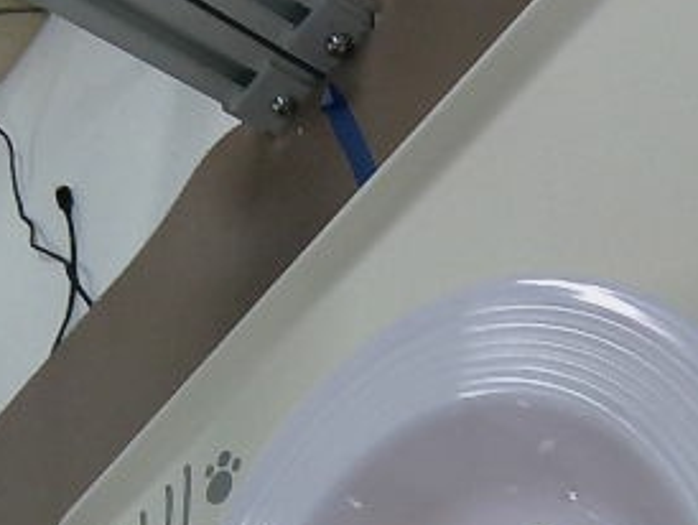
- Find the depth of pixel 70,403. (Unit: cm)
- 52.9 centimetres
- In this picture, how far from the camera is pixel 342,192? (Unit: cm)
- 42.1 centimetres
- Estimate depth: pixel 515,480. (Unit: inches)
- 9.3 inches
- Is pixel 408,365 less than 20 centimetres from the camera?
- No
